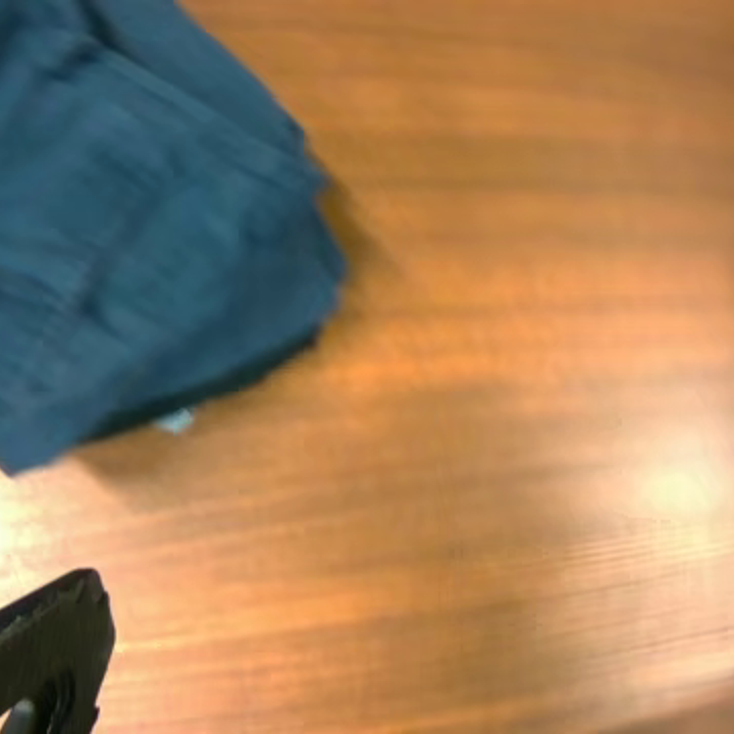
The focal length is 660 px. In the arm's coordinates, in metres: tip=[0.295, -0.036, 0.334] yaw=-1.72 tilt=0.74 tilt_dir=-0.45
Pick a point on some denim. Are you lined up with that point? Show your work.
Denim: at (56, 233)
Going straight down, the gripper lands at: (285, 546)
Gap right in the image ≈ -0.119 m
Gap up in the image ≈ 0.137 m
Image right, in the arm's axes = (cos(yaw), sin(yaw)) = (cos(-1.72), sin(-1.72)) = (-0.149, -0.989)
Image up, in the arm's axes = (-sin(yaw), cos(yaw)) = (0.989, -0.149)
Move = gap right · image right + gap up · image up = -0.119 · (-0.149, -0.989) + 0.137 · (0.989, -0.149) = (0.153, 0.097) m
New position = tip + move = (0.295, -0.036) + (0.153, 0.097) = (0.448, 0.061) m
Distance to move = √(0.153² + 0.097²) = 0.181 m
Lined up (within 0.02 m)? 0.181 ≥ 0.02, so no
